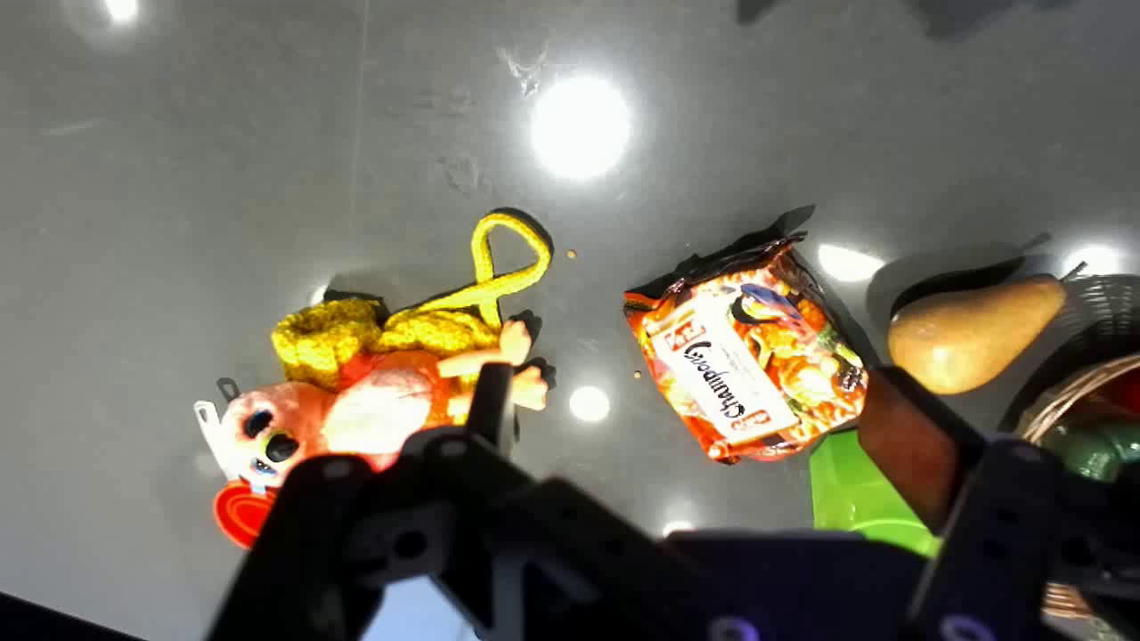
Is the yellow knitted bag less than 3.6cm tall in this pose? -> No.
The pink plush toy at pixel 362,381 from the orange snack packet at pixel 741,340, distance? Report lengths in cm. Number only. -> 27.4
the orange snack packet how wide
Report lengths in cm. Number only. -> 12.7
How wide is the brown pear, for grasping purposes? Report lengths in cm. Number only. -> 5.9
